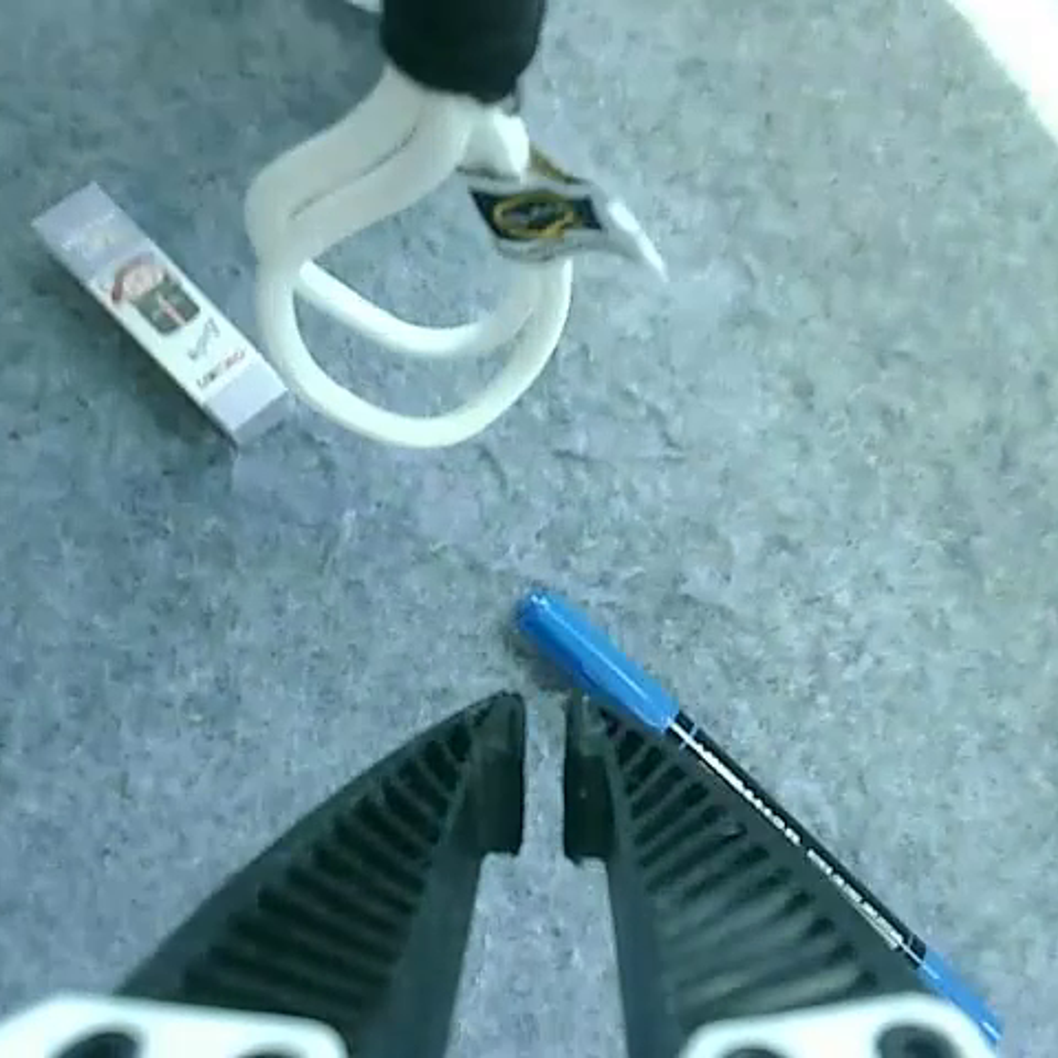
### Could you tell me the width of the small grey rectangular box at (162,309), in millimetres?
About 16 mm.

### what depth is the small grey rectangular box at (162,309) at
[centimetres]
About 20.2 cm.

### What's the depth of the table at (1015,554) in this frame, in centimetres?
About 24.8 cm.

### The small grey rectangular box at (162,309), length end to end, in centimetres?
About 6.1 cm.

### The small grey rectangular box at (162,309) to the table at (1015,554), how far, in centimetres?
About 20.4 cm.

